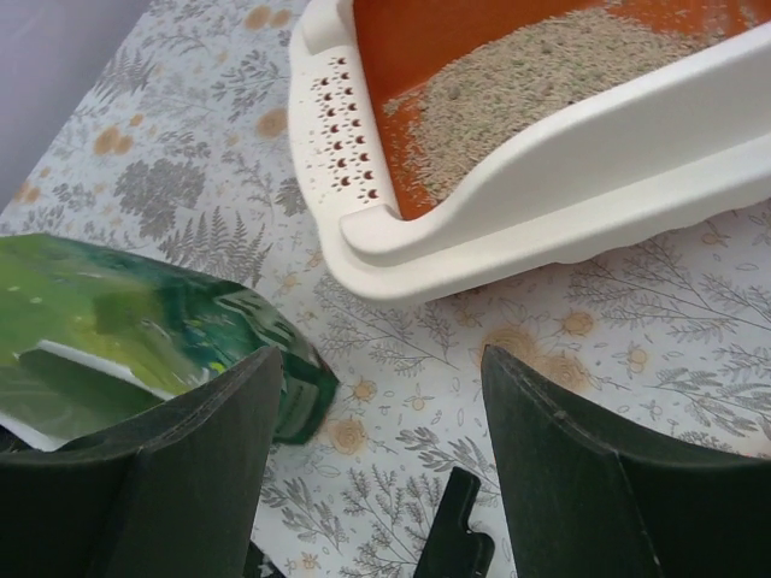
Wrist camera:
Which half of the picture (left or right) would you mask so that the part of the litter box at (665, 151) stays visible?
(a) left
(b) right

(a) left

Moving the litter box at (665, 151) which way, right or left, would make it more off-centre in the picture?
(a) left
(b) right

(b) right

